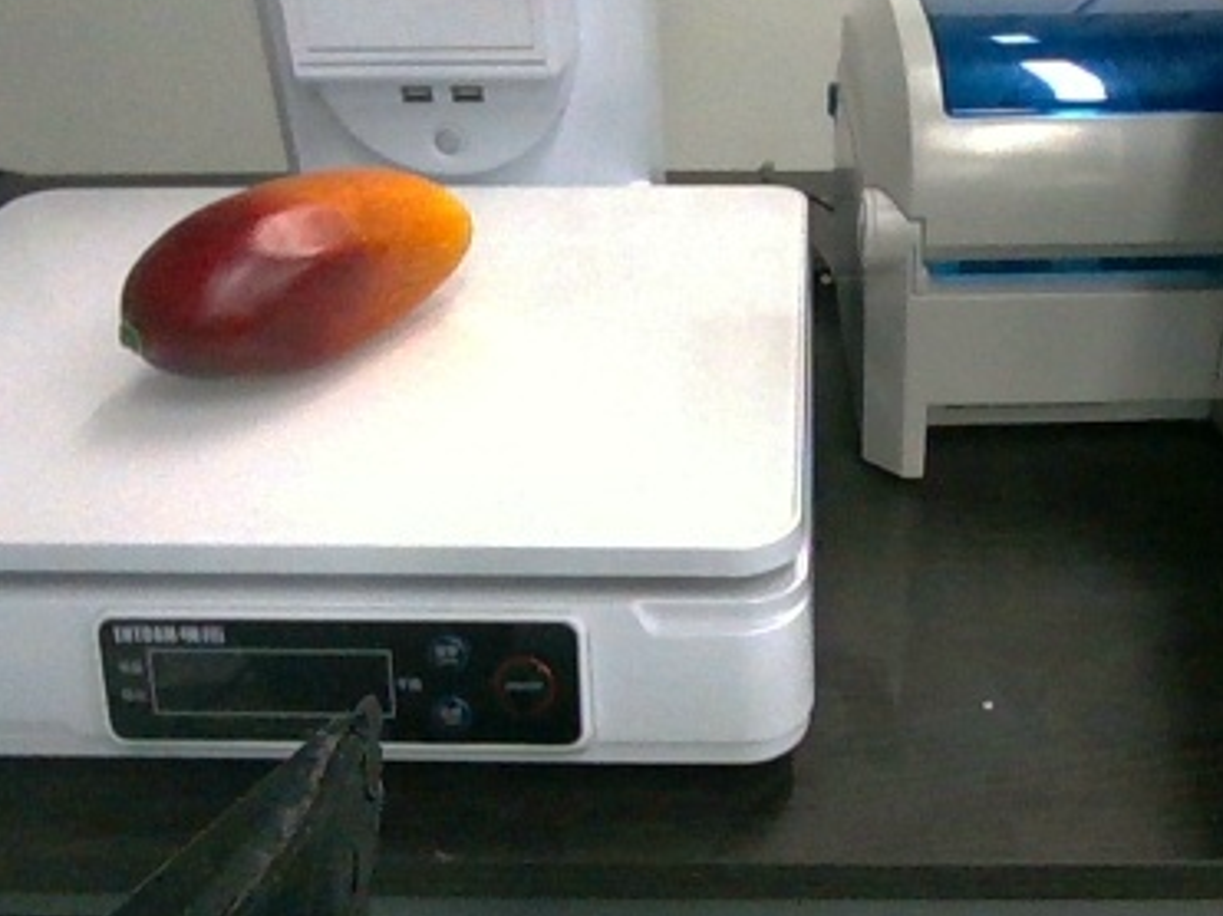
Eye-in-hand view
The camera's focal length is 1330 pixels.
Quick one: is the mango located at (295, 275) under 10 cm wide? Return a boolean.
true

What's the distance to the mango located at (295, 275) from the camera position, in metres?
Approximately 0.403 m.

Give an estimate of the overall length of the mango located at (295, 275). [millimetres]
About 121 mm, I think.

